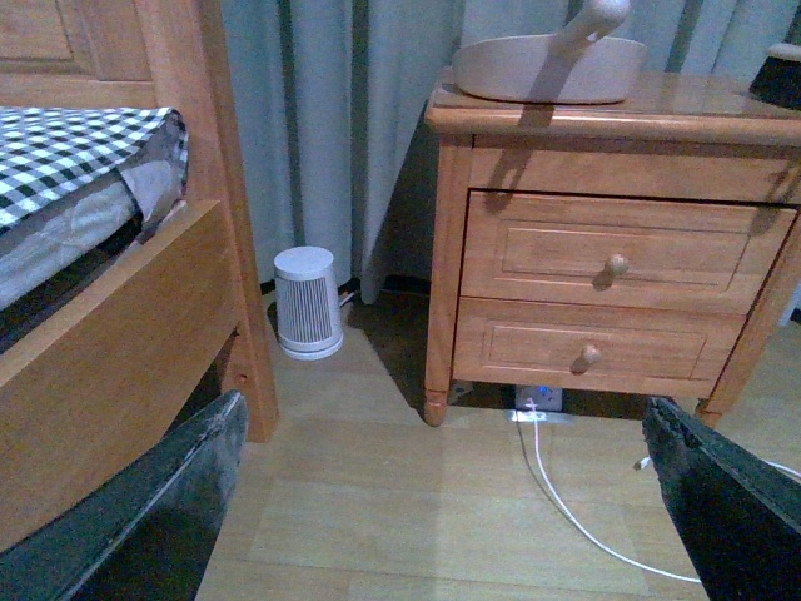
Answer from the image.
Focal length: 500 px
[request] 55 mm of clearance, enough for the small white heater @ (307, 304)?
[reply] nope
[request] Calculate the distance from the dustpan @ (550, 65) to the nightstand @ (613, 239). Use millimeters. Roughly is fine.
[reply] 223 mm
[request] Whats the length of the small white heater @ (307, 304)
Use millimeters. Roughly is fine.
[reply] 214 mm
